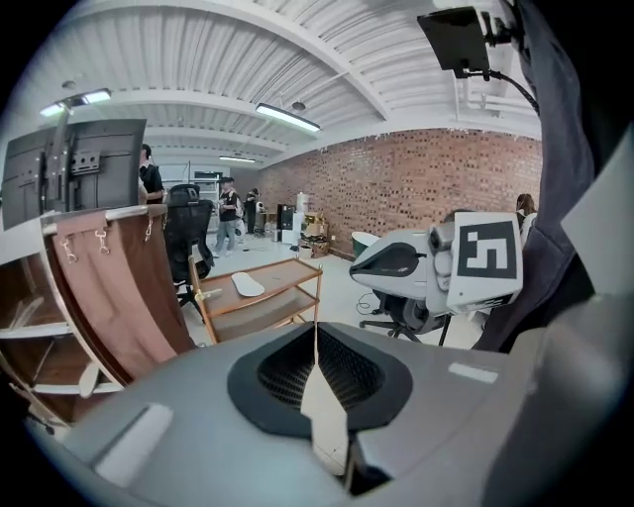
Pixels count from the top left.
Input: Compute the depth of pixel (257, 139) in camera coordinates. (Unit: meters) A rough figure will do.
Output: About 3.39 m
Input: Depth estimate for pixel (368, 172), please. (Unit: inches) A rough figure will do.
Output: About 97 in
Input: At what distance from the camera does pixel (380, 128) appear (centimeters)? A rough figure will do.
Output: About 209 cm
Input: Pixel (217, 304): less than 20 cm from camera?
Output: No
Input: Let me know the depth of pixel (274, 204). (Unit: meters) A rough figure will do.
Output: About 4.89 m
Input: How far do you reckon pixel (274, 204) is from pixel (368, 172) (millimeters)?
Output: About 3400 mm
